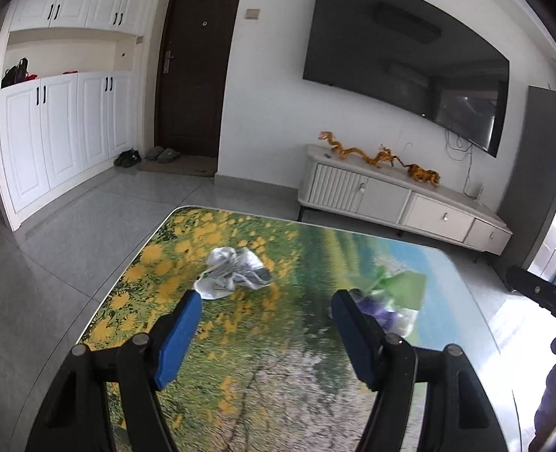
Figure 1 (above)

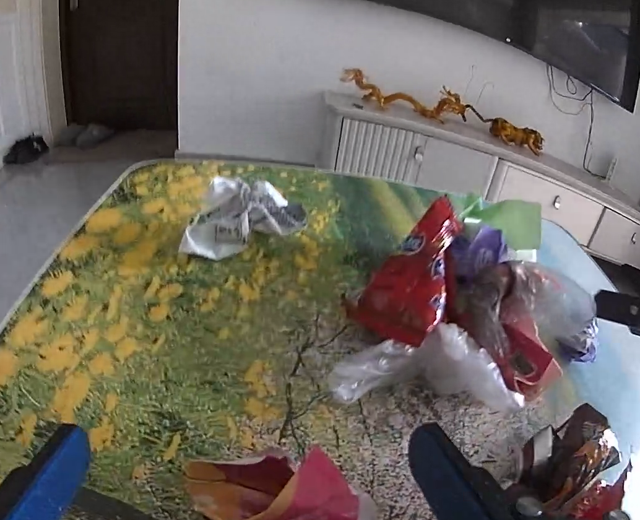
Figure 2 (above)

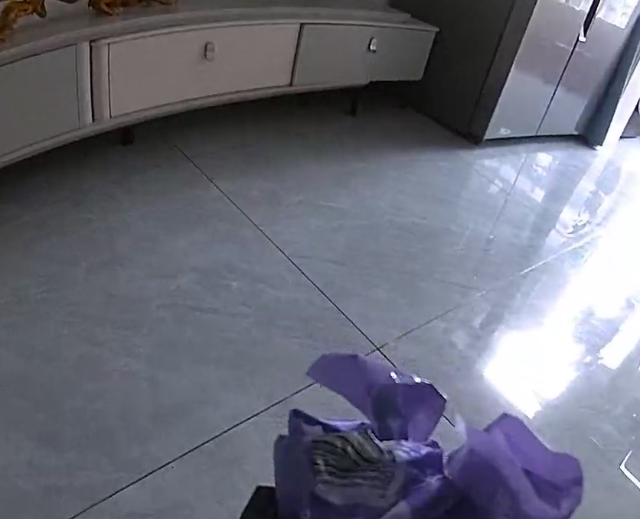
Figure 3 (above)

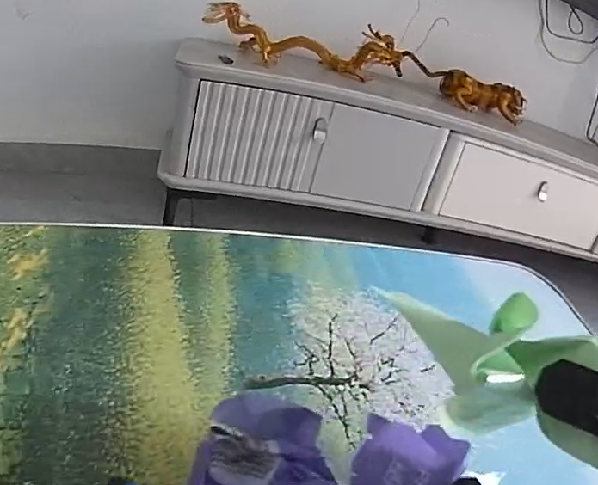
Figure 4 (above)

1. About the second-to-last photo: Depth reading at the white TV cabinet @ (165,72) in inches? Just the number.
45.1
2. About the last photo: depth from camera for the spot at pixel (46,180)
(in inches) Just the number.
52.5
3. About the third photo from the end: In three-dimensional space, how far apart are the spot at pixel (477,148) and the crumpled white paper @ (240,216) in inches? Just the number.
48.0
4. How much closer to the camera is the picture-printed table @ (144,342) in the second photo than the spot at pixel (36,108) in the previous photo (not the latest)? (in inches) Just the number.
30.3
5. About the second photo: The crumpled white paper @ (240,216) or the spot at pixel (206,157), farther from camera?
spot at pixel (206,157)
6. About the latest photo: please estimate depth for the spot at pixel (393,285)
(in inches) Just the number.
12.5
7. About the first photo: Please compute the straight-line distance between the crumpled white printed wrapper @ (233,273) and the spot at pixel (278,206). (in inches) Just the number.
49.4
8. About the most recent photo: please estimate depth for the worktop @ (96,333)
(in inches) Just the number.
9.0
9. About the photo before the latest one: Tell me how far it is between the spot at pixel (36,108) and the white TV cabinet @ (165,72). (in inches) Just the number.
13.7
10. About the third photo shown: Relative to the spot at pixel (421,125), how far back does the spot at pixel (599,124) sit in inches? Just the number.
13.3
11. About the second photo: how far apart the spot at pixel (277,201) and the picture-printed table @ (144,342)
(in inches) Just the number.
5.4
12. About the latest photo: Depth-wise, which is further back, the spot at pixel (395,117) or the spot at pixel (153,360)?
spot at pixel (395,117)
